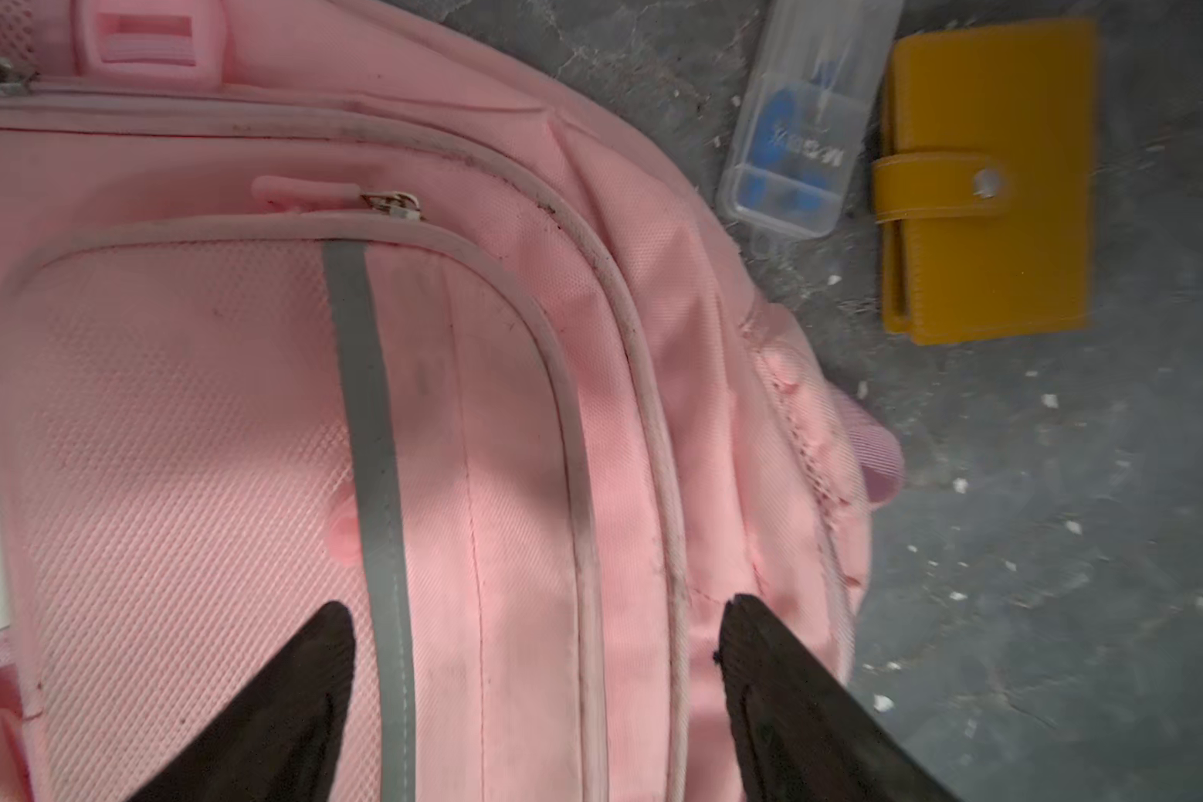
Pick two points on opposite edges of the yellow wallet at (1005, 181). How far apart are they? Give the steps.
Physical size ≈ 8.2 cm
Edge pixels: (872, 178), (1088, 183)
Apparent size = √((1088 − 872)² + (183 − 178)²) = 216 px
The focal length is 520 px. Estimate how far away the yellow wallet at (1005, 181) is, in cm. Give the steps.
Depth = focal length × physical size / apparent size = 520 × 8.2 / 216 = 19.7 cm
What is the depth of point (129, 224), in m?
0.132
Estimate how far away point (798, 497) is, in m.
0.145
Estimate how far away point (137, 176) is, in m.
0.141
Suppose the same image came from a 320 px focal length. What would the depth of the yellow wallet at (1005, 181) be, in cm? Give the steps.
Depth = focal length × physical size / apparent size = 320 × 8.2 / 216 = 12.1 cm
